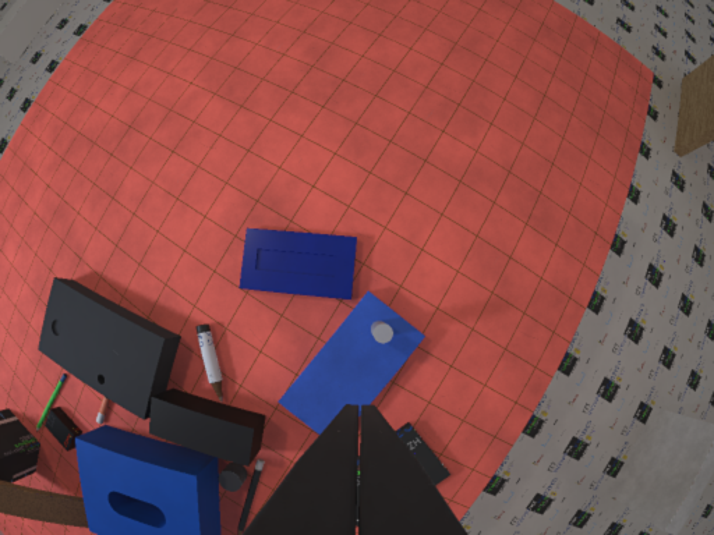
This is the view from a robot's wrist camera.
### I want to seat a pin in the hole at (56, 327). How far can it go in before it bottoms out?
4 mm

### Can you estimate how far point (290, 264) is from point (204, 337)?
132 mm

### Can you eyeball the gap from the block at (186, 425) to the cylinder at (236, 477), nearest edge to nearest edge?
26 mm

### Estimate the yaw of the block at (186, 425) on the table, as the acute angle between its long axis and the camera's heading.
77 deg

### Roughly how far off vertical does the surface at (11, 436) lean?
0 deg

